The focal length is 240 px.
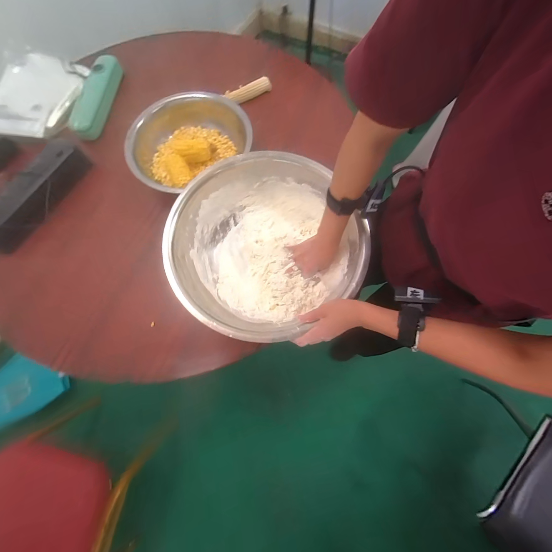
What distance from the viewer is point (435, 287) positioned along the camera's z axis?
0.401 meters

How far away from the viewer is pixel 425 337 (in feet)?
1.165

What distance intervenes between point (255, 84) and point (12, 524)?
1466 millimetres

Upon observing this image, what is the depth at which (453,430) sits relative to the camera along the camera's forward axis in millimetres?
1373

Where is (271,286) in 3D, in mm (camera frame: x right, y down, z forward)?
(-11, 24, 527)

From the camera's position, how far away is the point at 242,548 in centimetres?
130.9

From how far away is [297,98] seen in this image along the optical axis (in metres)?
0.736

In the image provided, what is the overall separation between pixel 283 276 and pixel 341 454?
157.5cm

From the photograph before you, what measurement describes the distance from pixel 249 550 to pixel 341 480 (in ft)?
2.047

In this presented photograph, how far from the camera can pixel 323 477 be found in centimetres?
145.6

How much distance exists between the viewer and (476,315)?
393 mm

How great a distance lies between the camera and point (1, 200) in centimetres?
62.4

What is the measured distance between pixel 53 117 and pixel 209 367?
923 millimetres

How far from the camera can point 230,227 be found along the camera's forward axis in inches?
25.03

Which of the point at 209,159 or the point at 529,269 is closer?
the point at 529,269

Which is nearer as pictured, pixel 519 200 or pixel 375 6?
pixel 519 200

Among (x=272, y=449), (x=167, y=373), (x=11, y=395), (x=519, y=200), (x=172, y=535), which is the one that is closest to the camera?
(x=519, y=200)

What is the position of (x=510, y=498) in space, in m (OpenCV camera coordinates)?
(0.757, 0.719, 0.759)

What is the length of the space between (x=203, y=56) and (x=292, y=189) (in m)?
0.667

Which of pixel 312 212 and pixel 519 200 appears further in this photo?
pixel 312 212

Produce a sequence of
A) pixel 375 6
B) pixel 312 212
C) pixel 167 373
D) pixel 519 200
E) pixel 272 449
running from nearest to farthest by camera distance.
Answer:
1. pixel 519 200
2. pixel 167 373
3. pixel 312 212
4. pixel 375 6
5. pixel 272 449

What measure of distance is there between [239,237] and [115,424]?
112.0cm

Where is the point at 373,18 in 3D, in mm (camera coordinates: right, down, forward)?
(546, -1439, 1313)
